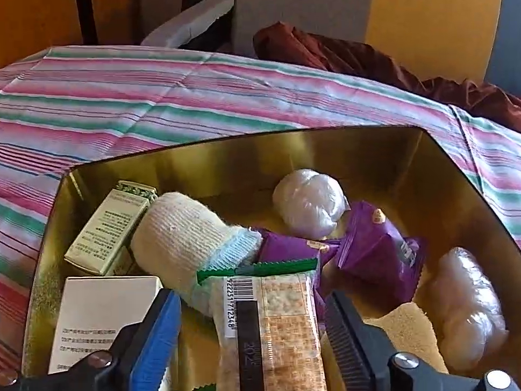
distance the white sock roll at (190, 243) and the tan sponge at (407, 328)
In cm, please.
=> A straight line from the white sock roll to the tan sponge would be 11.9 centimeters long.
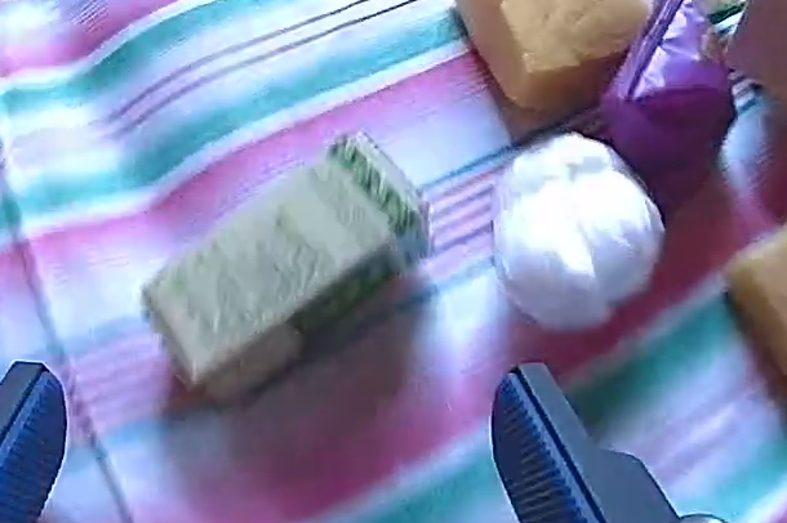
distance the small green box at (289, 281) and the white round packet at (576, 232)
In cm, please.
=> A straight line from the small green box to the white round packet would be 7.0 centimeters long.
